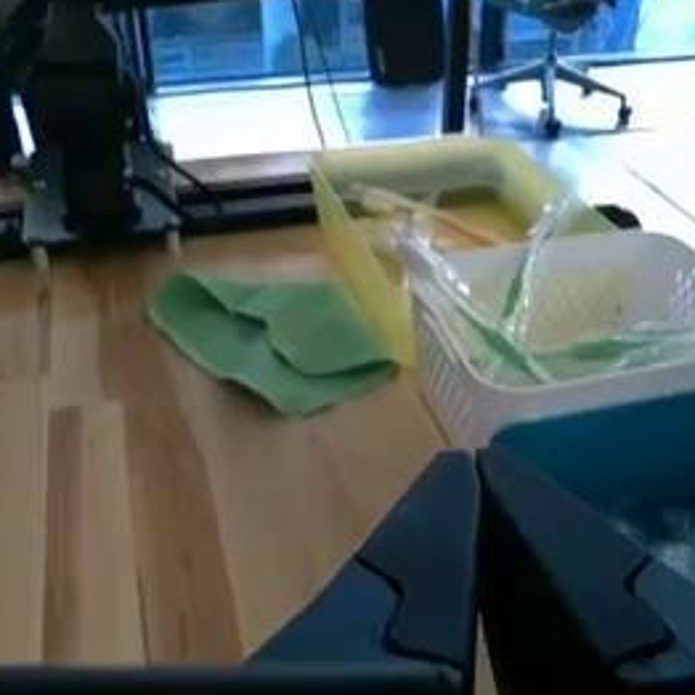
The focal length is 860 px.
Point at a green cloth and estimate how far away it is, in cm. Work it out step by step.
Location: (277, 335)
Edge pixels: (174, 340), (386, 353)
Size in the image = √((386 − 174)² + (353 − 340)²) = 212 px
Physical size ≈ 15.0 cm
Distance from the camera = focal length × physical size / size in the image = 860 × 15.0 / 212 = 60.8 cm
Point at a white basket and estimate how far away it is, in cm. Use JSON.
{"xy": [619, 279], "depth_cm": 58.8}
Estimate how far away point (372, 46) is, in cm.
359.8
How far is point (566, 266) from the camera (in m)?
0.567
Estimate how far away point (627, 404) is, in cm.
44.6
